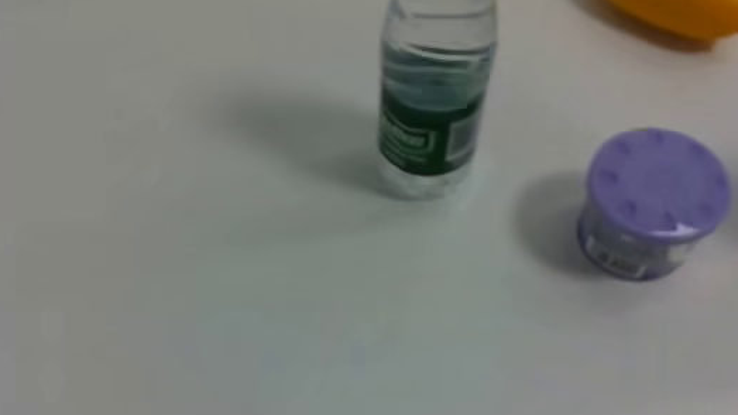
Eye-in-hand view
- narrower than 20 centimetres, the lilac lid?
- Yes
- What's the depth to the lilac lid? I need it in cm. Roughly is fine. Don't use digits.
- Forty-seven centimetres
